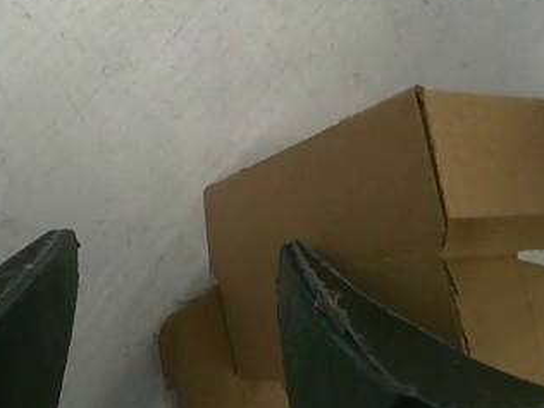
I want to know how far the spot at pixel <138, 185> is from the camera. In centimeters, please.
In camera coordinates, the spot at pixel <138, 185> has a depth of 17.7 centimeters.
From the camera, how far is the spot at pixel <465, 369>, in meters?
The depth of the spot at pixel <465, 369> is 0.082 meters.
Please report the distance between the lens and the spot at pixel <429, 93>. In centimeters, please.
The camera sees the spot at pixel <429, 93> at a depth of 12.4 centimeters.
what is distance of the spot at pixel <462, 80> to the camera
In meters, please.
The camera sees the spot at pixel <462, 80> at a depth of 0.251 meters.
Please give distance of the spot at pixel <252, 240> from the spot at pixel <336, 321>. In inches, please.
In the real scene, the spot at pixel <252, 240> and the spot at pixel <336, 321> are separated by 2.8 inches, point to point.
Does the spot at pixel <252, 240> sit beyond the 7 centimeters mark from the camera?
Yes.
